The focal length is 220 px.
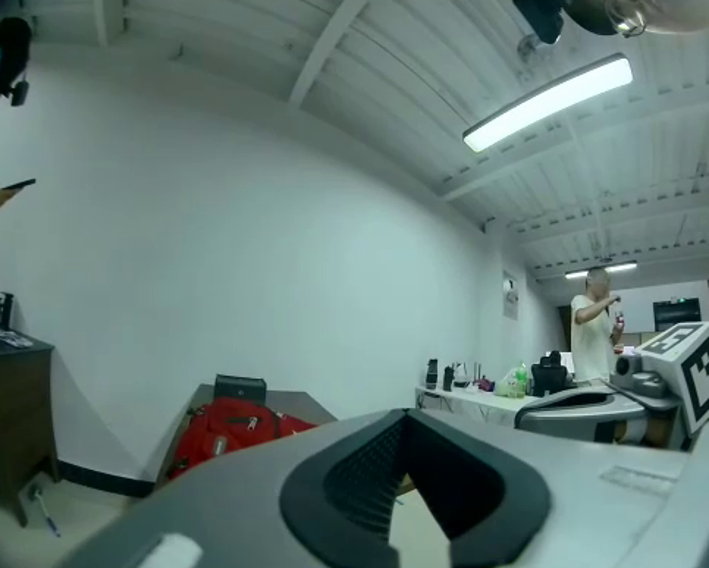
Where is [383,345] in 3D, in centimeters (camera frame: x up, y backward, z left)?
(-45.9, -159.4, -21.2)

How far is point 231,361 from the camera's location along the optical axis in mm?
1107

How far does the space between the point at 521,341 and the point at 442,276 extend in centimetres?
174.3

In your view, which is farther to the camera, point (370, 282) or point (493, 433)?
point (370, 282)

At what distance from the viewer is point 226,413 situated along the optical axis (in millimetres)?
472

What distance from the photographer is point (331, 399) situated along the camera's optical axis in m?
1.327

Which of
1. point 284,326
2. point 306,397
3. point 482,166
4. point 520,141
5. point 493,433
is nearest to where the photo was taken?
point 493,433

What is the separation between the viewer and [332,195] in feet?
5.211

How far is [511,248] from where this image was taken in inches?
103.52

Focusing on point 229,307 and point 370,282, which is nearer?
point 229,307

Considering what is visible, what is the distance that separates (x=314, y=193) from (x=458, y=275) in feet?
5.351

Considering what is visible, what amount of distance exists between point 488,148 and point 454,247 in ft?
3.444

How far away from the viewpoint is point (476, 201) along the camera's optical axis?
7.963ft

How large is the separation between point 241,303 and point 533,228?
141.41 inches

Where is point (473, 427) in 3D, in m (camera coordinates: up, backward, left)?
(-0.060, -0.073, -0.048)

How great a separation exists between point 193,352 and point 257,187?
1018mm

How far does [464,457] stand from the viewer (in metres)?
0.057

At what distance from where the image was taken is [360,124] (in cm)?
173.8

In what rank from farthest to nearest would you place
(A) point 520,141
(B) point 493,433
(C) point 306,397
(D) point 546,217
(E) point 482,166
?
(D) point 546,217 → (E) point 482,166 → (A) point 520,141 → (C) point 306,397 → (B) point 493,433

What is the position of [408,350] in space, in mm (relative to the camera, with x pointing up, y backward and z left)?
(-538, -1707, -434)

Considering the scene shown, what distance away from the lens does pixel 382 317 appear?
1.626m

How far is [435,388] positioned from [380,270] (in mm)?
1059

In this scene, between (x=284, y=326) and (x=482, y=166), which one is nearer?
(x=284, y=326)
